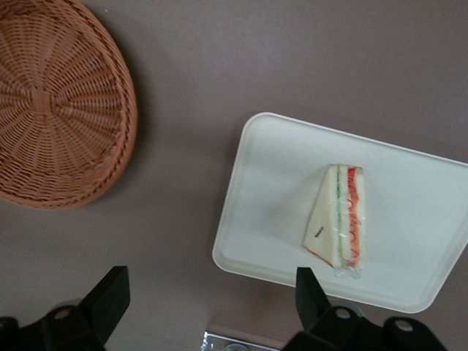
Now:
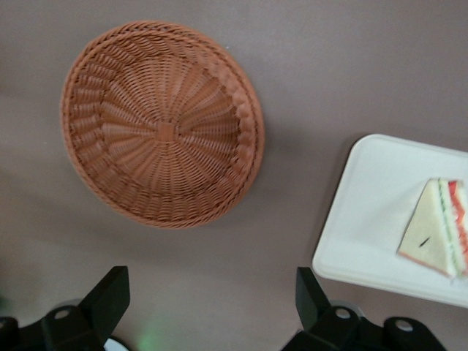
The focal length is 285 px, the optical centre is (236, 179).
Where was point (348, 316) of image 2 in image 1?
on the gripper
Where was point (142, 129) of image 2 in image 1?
[15, 98]
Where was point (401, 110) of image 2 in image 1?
[294, 87]
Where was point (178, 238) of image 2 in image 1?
[69, 224]
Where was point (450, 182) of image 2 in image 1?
[349, 168]
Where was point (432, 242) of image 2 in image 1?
[325, 231]
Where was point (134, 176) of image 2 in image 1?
[12, 152]
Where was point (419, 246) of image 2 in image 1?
[315, 237]
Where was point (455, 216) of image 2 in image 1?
[349, 204]
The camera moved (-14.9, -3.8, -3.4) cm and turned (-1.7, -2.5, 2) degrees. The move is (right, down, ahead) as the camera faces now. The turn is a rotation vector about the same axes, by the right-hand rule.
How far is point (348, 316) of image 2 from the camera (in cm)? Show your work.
In image 1: it moves with the camera, so can't triangulate
Estimated depth: about 10.1 cm
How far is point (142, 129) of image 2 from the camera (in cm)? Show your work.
In image 1: (15, 98)
Lens distortion: small
Corrected for the turn = (15, 98) rotated by (1.7, 2.5, -2) degrees = (30, 99)
Parallax in x = 30 - 142 = -112 px
Pixels from centre = 30 - 236 = -206 px
Depth = (focal length * move right - pixels from centre * move ahead) / parallax = (285 * (-14.9) - (-206) * (-3.4)) / (-112) = (-4246.5 - 700.4) / (-112) = -4946.9 / (-112) = 44.2 cm
